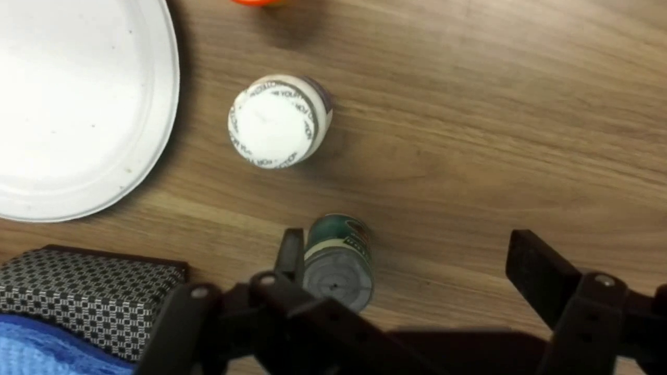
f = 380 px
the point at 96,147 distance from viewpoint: 264 millimeters
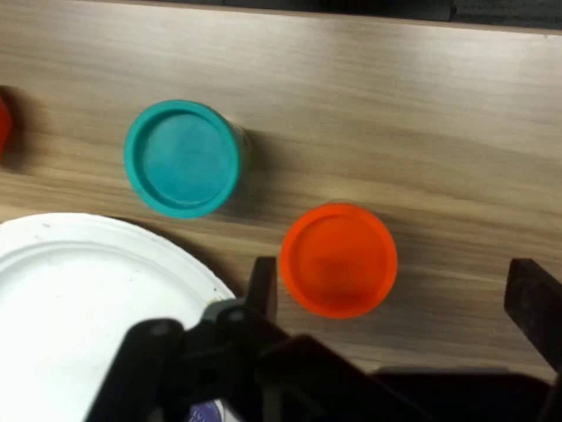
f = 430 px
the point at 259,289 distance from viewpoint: 131 millimeters
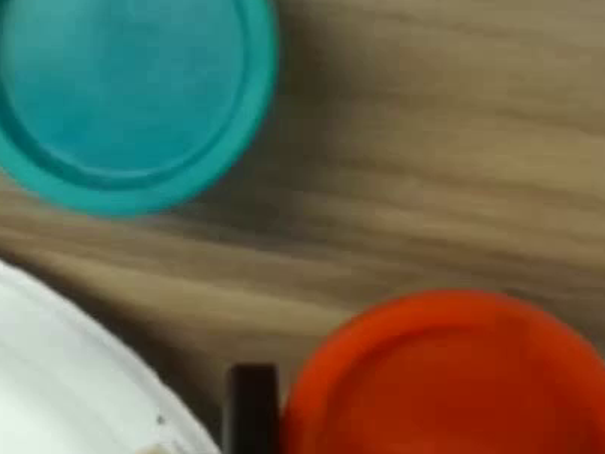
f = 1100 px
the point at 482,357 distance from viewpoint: 152 millimeters
